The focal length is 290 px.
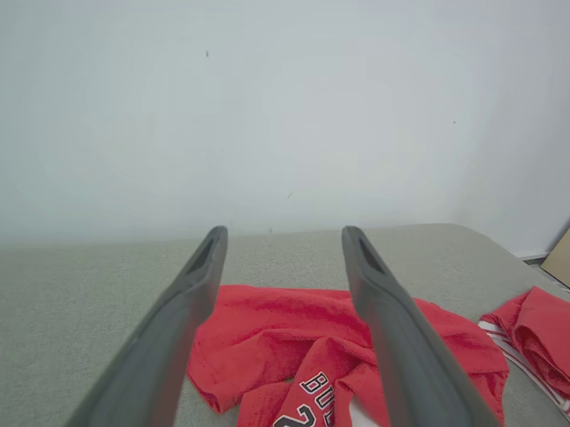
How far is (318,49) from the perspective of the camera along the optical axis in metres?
0.48

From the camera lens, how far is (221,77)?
17.84 inches

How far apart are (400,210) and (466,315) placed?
41.4 centimetres

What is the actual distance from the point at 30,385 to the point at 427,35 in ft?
2.43

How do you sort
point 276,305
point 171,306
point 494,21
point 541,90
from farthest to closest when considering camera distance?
point 541,90 > point 494,21 > point 276,305 > point 171,306

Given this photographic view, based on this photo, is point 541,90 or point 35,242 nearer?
point 35,242

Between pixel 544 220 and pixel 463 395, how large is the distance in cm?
138.8

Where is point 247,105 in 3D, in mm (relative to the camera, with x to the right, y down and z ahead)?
(-66, -185, 488)

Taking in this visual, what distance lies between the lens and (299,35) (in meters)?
0.46

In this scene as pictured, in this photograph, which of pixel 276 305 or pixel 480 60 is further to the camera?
pixel 480 60

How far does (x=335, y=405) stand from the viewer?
0.685 ft

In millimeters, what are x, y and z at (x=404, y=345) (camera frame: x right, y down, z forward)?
(26, 29, 64)

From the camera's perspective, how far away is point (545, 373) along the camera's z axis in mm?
297

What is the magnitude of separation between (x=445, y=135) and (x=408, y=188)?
0.496 ft

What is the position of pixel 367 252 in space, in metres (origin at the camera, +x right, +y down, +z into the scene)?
(0.025, 0.012, 0.090)

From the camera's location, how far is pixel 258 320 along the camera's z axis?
0.28 metres

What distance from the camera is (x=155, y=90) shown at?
0.43m

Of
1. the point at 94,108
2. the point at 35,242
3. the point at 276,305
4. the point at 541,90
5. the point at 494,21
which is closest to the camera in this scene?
the point at 276,305

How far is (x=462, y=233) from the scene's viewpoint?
0.65m

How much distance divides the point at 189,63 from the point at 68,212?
320 mm

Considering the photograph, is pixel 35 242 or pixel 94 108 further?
pixel 35 242

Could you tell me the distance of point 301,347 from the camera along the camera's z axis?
0.870ft

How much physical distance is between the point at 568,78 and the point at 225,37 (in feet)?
2.93
